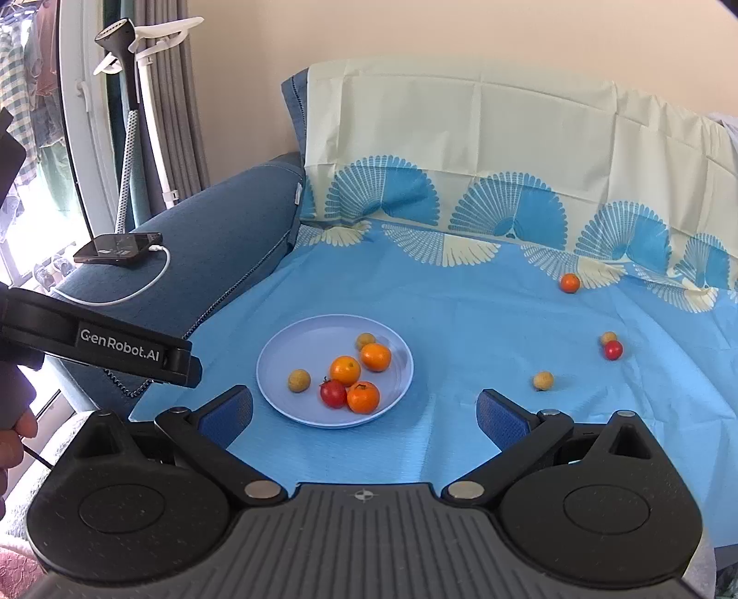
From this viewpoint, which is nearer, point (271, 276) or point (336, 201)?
point (271, 276)

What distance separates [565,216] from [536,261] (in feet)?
0.452

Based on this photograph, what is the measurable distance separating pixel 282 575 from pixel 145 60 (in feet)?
3.272

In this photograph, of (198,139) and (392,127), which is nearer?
(392,127)

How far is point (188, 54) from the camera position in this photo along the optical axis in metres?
0.787

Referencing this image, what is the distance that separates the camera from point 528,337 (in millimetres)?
480

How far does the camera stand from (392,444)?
1.152 feet

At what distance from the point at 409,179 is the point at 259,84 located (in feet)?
1.902

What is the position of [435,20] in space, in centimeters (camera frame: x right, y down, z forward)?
(16.7, -69.1, 59.8)

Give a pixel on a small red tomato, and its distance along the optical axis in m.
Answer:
(613, 349), 0.421 m

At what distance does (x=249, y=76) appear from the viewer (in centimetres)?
82.5

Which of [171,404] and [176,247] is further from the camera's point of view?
[176,247]

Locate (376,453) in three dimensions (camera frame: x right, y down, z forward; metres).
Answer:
(0.011, 0.152, 0.343)

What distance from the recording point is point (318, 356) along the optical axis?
0.456 metres

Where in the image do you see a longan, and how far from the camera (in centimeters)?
(543, 380), 39.3 centimeters

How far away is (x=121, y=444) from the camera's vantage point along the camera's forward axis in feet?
0.207

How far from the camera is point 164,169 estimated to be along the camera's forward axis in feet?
2.513

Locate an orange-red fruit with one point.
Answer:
(569, 283)

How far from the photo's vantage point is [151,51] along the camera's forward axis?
1.765 feet

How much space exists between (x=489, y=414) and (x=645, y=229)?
774 millimetres

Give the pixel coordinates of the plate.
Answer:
[295,343]
